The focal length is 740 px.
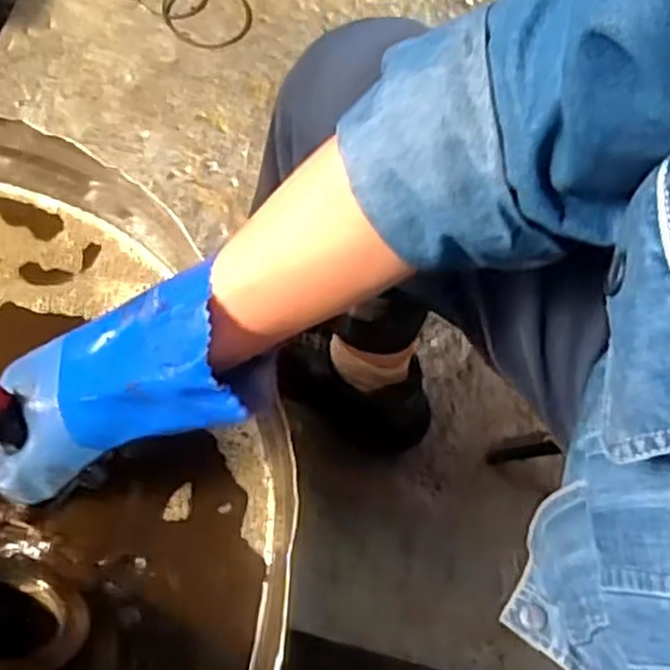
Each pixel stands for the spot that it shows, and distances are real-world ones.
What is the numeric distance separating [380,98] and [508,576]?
25.87 inches

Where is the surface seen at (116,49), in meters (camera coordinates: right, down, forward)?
(-0.324, -0.423, 1.029)

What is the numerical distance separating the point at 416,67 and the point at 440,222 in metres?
0.067

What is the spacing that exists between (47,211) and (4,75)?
1.693 ft

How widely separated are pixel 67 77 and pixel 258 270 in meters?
0.808

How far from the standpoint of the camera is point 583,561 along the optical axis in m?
0.384

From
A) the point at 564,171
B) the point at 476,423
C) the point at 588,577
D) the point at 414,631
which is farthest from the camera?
the point at 476,423

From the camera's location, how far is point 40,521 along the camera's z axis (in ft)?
1.610

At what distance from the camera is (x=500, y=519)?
34.65 inches

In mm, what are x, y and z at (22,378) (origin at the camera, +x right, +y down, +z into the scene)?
(-192, 27, 428)

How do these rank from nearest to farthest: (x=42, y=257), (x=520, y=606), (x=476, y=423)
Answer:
(x=520, y=606) → (x=42, y=257) → (x=476, y=423)

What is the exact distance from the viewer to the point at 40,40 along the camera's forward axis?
3.295 feet

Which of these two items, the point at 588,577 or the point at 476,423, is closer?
the point at 588,577

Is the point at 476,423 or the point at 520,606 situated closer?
the point at 520,606

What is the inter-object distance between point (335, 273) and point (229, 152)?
0.703 m

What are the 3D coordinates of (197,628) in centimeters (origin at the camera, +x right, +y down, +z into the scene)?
(-9.7, 19.8, 50.8)

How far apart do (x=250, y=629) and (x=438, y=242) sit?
317 mm

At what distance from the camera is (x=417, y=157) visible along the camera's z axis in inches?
12.57

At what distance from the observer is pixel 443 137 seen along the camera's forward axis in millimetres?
312

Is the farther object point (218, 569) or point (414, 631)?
point (414, 631)

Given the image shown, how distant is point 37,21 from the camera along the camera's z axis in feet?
3.313

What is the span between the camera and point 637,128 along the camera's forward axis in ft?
0.884

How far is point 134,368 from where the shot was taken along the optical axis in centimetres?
37.7
